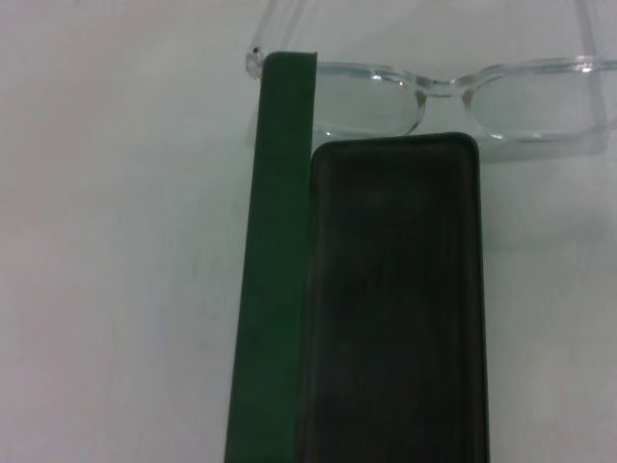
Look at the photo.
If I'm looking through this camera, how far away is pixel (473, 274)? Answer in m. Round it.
0.21 metres
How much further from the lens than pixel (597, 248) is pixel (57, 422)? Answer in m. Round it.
0.03 metres
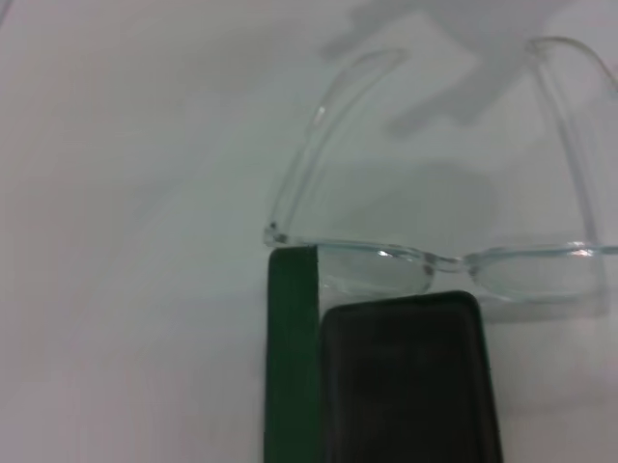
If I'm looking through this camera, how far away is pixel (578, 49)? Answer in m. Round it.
0.29 metres
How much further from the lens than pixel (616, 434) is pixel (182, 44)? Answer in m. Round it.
0.16 metres
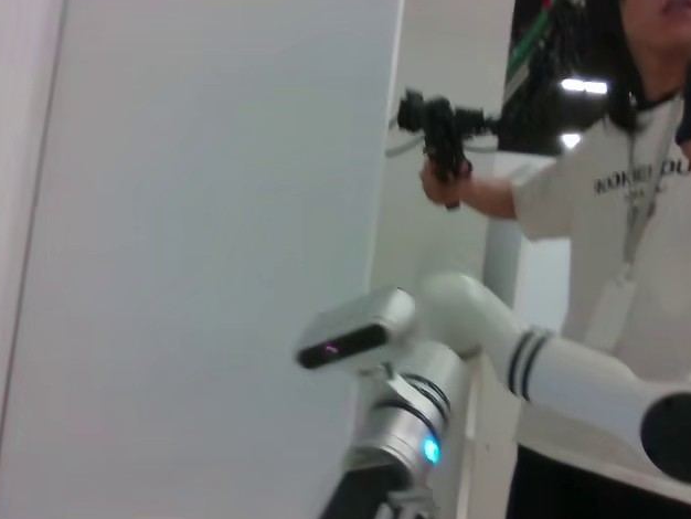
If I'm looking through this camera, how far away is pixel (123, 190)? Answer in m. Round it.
0.75 metres
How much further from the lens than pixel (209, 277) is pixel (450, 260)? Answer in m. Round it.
1.05 metres
